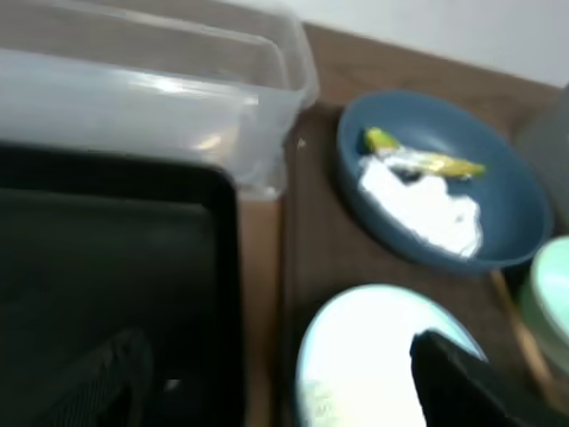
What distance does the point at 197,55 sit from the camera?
0.361 m

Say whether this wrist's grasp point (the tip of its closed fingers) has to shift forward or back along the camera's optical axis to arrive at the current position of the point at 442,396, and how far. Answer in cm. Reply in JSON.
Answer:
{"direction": "back", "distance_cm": 1.9}

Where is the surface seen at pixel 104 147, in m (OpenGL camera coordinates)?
(-0.135, 0.049, -0.286)

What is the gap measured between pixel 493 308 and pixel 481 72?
423mm

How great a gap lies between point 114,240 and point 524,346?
0.325m

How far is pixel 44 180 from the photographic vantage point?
0.263 metres

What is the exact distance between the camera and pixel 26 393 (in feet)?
0.661

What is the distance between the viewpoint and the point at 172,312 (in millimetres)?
248

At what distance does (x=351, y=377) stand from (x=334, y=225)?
5.01 inches

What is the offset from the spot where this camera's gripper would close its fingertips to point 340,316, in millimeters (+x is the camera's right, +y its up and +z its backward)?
(37, -30, -146)

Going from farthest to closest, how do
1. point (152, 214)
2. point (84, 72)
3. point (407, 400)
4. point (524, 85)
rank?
point (524, 85), point (152, 214), point (407, 400), point (84, 72)

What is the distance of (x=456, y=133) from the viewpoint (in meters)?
0.404

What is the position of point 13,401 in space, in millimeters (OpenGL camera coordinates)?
(-142, -99, -198)

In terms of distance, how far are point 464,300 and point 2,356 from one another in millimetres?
323

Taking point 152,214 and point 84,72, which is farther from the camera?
point 152,214

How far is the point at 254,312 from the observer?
266mm

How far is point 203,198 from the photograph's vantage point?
0.295 metres

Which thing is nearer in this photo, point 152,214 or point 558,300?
point 152,214

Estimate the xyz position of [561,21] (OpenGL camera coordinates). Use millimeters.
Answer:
(397, 275, -552)

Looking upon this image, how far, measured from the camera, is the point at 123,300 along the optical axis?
244 millimetres

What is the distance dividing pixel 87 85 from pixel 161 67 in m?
0.158

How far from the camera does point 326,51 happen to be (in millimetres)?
504

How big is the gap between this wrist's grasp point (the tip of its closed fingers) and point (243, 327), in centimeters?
13.1

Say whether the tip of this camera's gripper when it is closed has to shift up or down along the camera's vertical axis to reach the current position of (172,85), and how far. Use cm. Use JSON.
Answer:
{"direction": "up", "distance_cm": 11.1}

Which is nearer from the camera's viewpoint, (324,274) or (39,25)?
(324,274)

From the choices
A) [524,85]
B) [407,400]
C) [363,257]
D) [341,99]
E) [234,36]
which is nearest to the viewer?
[407,400]

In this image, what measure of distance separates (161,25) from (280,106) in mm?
165
